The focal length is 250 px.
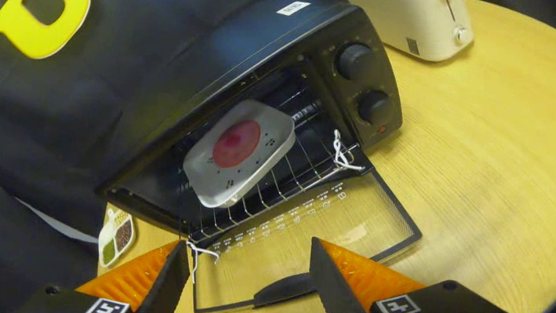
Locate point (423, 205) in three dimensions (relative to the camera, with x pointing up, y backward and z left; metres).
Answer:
(-0.061, -0.229, -0.154)

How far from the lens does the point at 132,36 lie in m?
0.46

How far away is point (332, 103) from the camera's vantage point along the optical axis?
22.3cm

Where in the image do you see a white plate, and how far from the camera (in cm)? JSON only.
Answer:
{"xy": [240, 151], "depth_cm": 31.6}

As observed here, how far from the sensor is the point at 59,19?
34.7 cm

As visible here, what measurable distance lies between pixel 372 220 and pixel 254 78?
200mm

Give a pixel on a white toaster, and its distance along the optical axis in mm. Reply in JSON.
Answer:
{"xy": [410, 6], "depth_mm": 244}

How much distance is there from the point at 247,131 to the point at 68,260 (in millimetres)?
657

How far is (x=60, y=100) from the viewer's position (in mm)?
470

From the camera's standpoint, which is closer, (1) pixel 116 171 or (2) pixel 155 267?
(2) pixel 155 267

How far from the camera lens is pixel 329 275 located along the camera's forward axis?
11.1cm

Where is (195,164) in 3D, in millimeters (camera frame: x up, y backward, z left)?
(-13, -338, 114)

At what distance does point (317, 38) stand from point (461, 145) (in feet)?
0.73

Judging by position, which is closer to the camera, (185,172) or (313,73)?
(313,73)

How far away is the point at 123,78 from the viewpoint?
513 millimetres

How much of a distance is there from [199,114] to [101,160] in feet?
2.00

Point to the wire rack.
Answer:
(285, 180)

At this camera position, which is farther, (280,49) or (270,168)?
(270,168)

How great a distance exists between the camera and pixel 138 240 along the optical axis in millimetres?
414

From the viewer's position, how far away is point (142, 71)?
523 mm

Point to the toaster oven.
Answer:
(261,89)

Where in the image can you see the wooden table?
[513,167]
